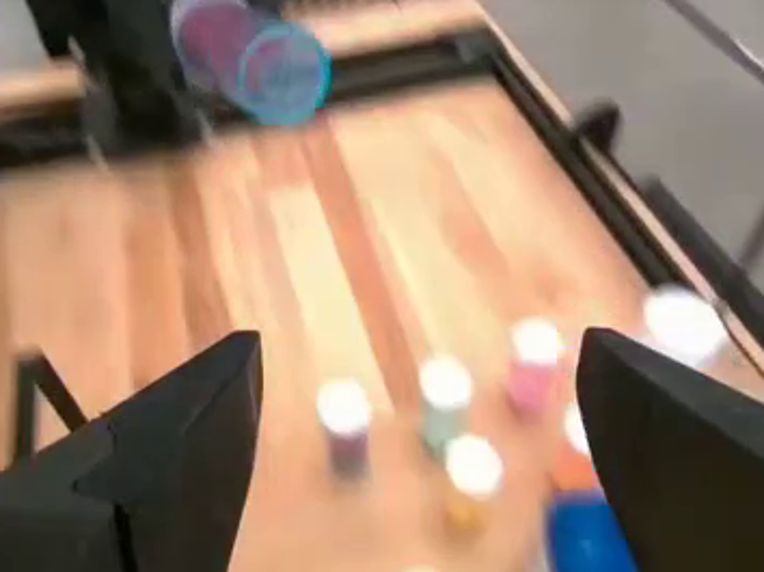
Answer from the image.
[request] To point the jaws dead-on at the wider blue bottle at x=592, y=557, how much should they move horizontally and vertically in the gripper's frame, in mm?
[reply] right 86 mm, down 168 mm
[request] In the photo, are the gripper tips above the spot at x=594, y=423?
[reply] yes
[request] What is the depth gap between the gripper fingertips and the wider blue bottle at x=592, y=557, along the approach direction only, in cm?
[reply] 12.8 cm
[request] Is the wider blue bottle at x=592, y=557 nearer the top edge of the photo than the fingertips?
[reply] no
